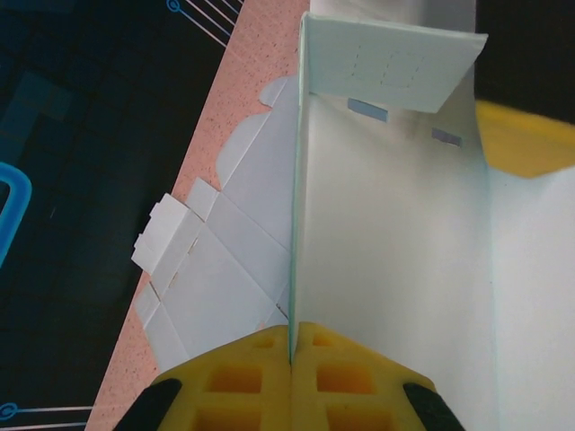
Now find how far the sheet located at x=216, y=270 is from the upright panel located at x=386, y=233.
[a] 9.0 inches [b] 12.9 inches
-> a
Guess how far the upright panel located at x=386, y=233 is from the lens.
[a] 5.6 inches [b] 16.5 inches [c] 9.6 inches
-> a
Is the point at x=510, y=316 less than 9.4 inches out from the lens?
[a] Yes [b] No
-> a
